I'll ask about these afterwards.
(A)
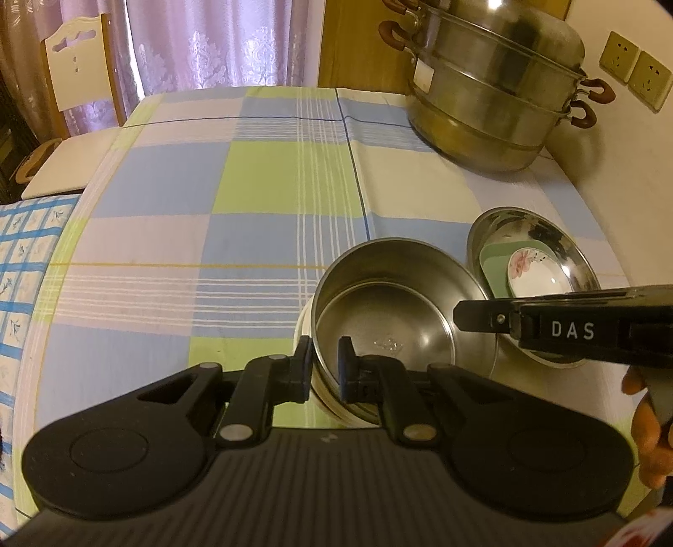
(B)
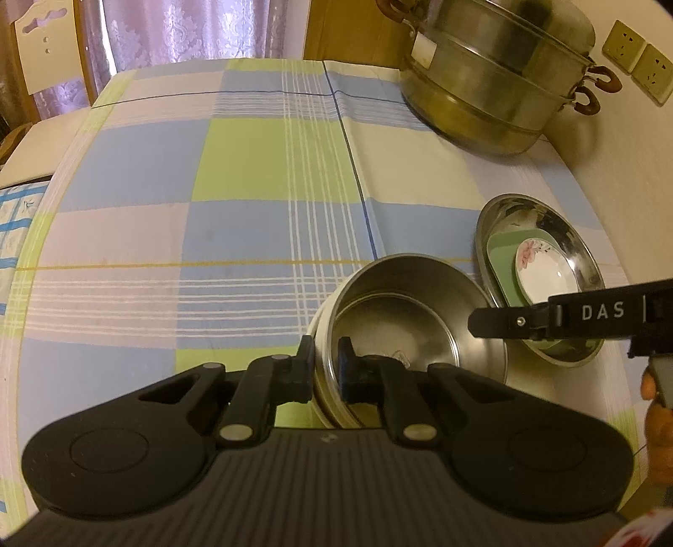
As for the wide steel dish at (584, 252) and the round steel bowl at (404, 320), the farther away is the wide steel dish.
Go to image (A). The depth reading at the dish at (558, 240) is 335 mm.
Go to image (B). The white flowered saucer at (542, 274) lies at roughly 307 mm from the camera.
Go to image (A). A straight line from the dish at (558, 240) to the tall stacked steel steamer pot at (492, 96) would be 211 mm long.
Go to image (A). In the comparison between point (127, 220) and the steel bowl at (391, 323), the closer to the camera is the steel bowl at (391, 323).
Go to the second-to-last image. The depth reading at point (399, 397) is 77 mm.
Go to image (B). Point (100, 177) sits 288 mm from the camera.
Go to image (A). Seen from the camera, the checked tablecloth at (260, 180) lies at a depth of 379 mm.
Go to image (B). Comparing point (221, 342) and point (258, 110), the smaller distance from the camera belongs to point (221, 342).
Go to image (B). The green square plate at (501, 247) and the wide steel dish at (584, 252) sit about 135 mm from each other.
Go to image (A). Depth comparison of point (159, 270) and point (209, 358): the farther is point (159, 270).
